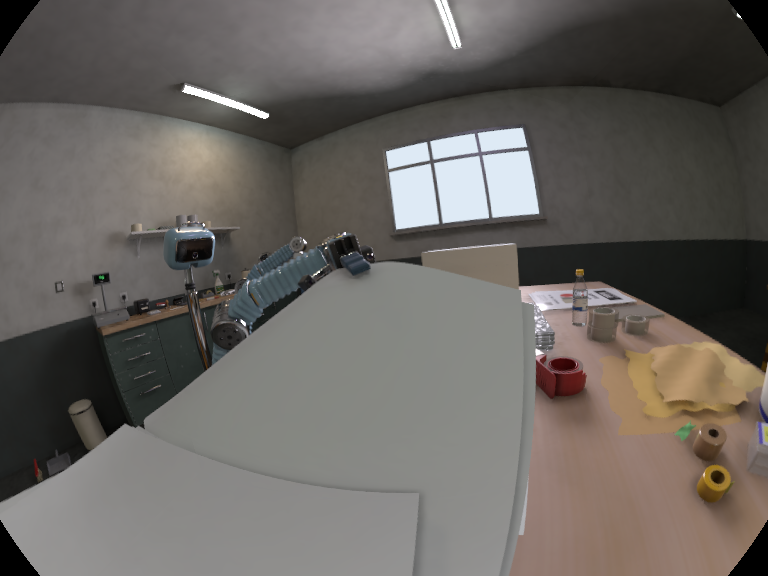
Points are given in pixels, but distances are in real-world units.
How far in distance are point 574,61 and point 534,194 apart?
5.564ft

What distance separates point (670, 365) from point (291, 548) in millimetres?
836

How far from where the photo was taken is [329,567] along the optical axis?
0.092 meters

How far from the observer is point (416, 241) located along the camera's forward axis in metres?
3.294

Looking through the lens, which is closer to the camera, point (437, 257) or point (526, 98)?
point (437, 257)

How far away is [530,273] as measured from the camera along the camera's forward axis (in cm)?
280.0

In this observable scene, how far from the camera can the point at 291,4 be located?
3.473 feet

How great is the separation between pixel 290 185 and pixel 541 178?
3.526 meters

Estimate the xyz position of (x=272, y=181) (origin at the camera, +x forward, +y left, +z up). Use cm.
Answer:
(348.9, 161.9, 154.6)

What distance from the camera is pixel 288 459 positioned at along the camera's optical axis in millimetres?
194

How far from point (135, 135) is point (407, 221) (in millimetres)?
3341

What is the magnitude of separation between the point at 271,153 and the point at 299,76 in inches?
65.15

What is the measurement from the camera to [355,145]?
3.384m

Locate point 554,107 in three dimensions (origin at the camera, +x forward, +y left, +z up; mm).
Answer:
(2276, -2046, 2166)

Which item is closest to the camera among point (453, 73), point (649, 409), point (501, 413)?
point (501, 413)

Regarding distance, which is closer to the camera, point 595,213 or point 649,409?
point 649,409

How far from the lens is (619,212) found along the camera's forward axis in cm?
221.2

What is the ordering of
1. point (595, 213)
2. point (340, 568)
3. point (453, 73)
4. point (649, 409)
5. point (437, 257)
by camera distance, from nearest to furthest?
point (340, 568), point (649, 409), point (437, 257), point (453, 73), point (595, 213)

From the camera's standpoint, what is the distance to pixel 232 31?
44.97 inches

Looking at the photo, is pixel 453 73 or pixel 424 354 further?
pixel 453 73

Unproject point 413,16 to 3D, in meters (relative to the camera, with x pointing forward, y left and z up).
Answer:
(1.351, -0.232, 2.140)

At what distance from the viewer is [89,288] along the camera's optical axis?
1.308m

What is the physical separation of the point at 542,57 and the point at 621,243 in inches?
88.09
